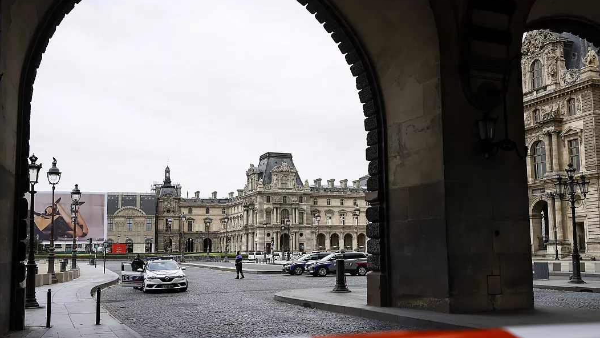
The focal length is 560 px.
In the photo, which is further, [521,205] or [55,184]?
[55,184]

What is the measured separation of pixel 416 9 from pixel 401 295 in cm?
551

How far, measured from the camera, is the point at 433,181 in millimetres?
10145

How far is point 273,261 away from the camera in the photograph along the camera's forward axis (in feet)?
185

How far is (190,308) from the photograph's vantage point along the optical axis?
44.7 ft

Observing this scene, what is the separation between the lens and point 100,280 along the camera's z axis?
26.3 m

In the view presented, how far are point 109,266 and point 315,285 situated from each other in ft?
120

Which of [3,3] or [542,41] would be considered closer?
[3,3]

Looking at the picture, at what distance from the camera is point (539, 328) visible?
181 centimetres

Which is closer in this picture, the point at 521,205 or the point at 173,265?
the point at 521,205

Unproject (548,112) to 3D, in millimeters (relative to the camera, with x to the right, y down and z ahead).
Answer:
(20598, -4639, 45862)

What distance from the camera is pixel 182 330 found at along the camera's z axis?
9.59m

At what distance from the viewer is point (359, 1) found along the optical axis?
11.5 m

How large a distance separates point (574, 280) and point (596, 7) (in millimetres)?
10744

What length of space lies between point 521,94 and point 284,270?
87.7ft

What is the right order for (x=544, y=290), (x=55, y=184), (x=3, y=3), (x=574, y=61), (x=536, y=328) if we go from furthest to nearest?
(x=574, y=61), (x=55, y=184), (x=544, y=290), (x=3, y=3), (x=536, y=328)

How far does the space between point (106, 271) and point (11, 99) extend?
3302cm

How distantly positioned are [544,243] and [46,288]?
41.3 metres

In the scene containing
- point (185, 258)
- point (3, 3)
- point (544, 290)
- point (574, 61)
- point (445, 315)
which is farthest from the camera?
point (185, 258)

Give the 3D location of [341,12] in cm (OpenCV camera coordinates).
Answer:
(89, -331, 1201)

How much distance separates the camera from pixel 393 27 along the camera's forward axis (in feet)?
37.0

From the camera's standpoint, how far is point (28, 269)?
13.7 m

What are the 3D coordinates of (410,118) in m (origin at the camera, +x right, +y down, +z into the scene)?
(2.17, -0.99, 10.99)
